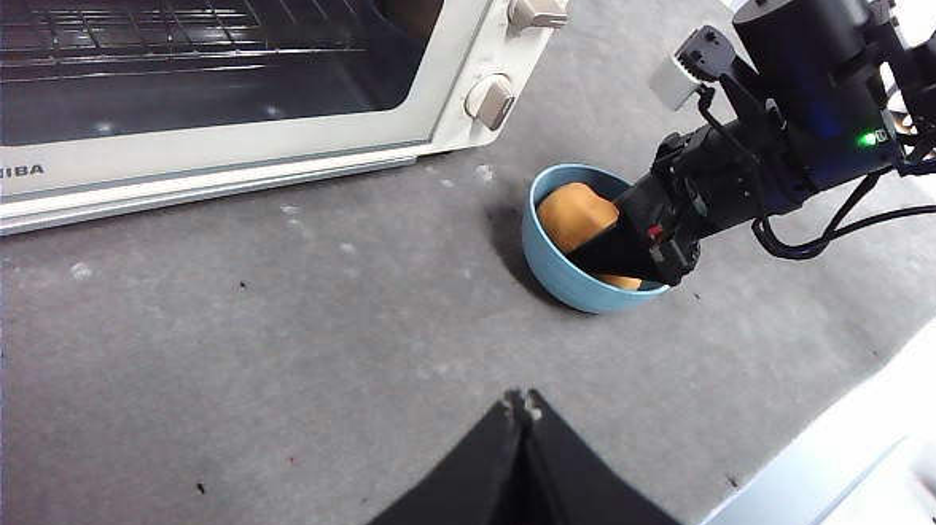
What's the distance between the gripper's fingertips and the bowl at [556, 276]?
around 14.1 inches

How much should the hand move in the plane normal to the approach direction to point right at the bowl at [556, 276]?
0.9 inches right; 4.0 inches down

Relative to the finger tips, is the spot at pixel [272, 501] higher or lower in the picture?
lower

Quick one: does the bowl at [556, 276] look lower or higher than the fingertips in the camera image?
higher

